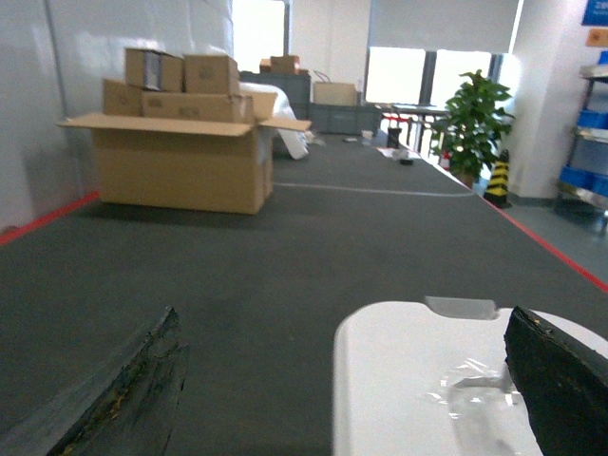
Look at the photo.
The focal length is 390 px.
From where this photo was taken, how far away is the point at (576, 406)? About 3.0 in.
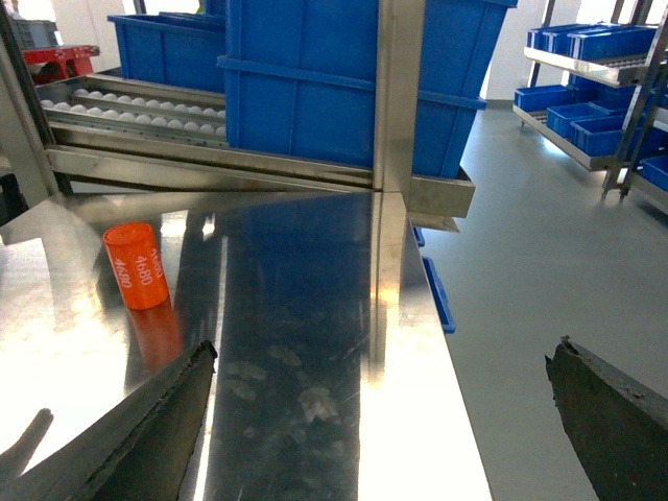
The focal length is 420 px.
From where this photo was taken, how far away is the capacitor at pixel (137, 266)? About 16.6 in.
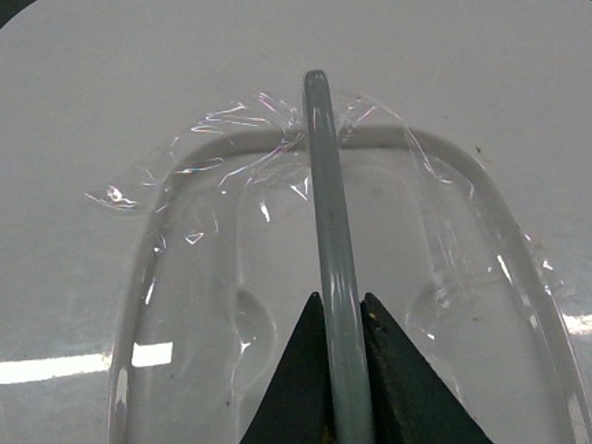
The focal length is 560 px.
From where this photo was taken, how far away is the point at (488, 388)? About 4.7 in.
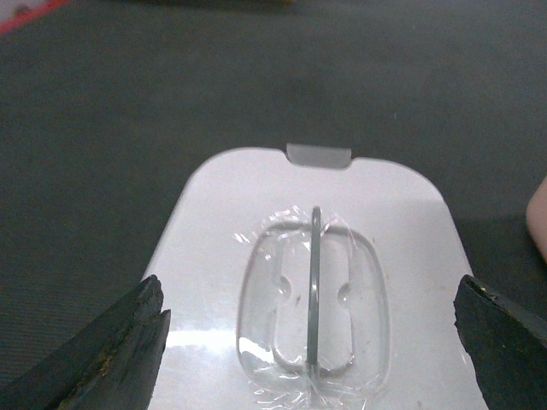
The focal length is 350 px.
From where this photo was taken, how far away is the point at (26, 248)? About 10.6 in.
